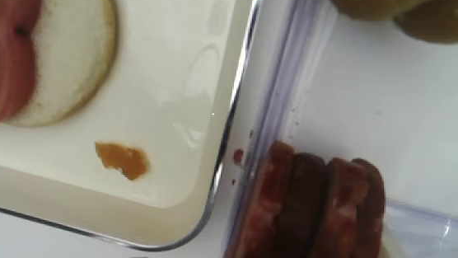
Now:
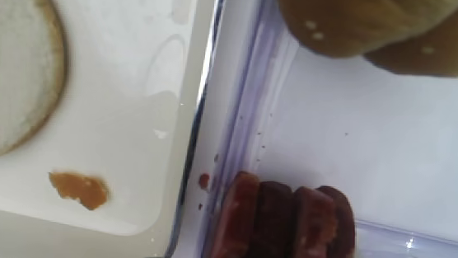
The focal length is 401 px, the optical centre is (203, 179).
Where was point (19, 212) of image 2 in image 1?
[65, 179]
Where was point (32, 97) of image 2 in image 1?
[85, 68]
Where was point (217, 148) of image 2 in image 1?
[251, 125]
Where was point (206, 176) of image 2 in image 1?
[240, 152]
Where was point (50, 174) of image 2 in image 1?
[96, 143]
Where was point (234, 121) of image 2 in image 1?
[270, 97]
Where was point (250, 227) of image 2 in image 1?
[283, 187]
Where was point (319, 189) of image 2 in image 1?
[352, 161]
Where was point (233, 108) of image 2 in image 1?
[270, 84]
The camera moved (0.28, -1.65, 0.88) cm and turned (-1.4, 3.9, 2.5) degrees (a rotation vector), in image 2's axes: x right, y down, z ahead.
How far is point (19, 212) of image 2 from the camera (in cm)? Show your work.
In image 1: (65, 179)
Lens distortion: small
Without the rotation = (65, 179) rotated by (1.4, -3.9, -2.5) degrees = (34, 176)
Parallax in y = 176 - 212 = -36 px
Pixels from centre = 176 - 179 = -3 px
Depth = (focal length * move down - pixels from centre * move ahead) / parallax = (401 * (-1.65) - (-3) * 0.88) / (-36) = (-661.65 - (-2.64)) / (-36) = -659.01 / (-36) = 18.3 cm
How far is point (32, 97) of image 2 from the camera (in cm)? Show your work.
In image 1: (85, 68)
Lens distortion: small
Without the rotation = (85, 68) rotated by (1.4, -3.9, -2.5) degrees = (49, 61)
Parallax in y = 61 - 97 = -36 px
Pixels from centre = 61 - 179 = -118 px
Depth = (focal length * move down - pixels from centre * move ahead) / parallax = (401 * (-1.65) - (-118) * 0.88) / (-36) = (-661.65 - (-103.84)) / (-36) = -557.81 / (-36) = 15.5 cm
